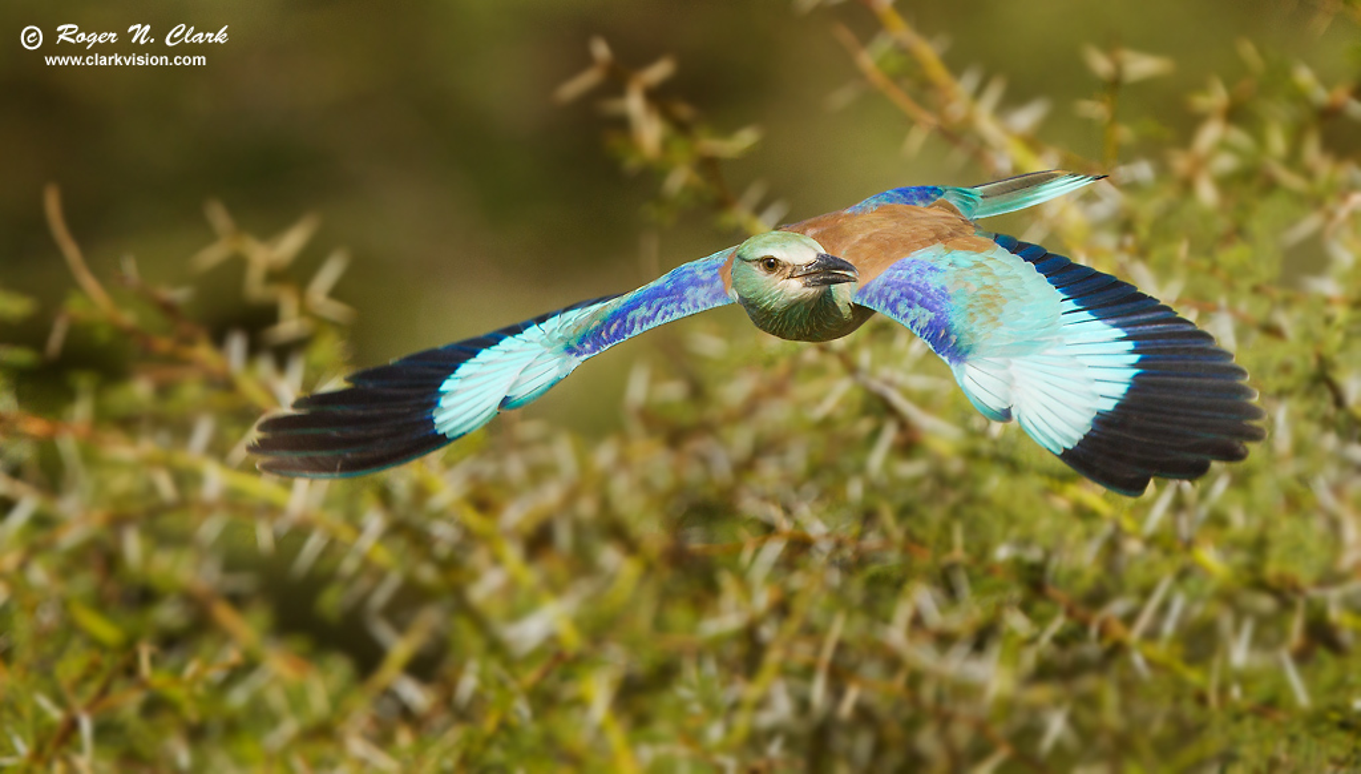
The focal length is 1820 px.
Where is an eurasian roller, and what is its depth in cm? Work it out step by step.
Pixel: (831, 286)
Edges: (259, 430), (1204, 334)
Size in the image = sqrt((1204 - 259)^2 + (430 - 334)^2) = 950 px
True size ≈ 46.0 cm
Depth = focal length * true size / size in the image = 1820 * 46.0 / 950 = 88.1 cm
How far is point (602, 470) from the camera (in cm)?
115.5
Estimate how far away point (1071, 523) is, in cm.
93.9
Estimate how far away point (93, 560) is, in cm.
112.8
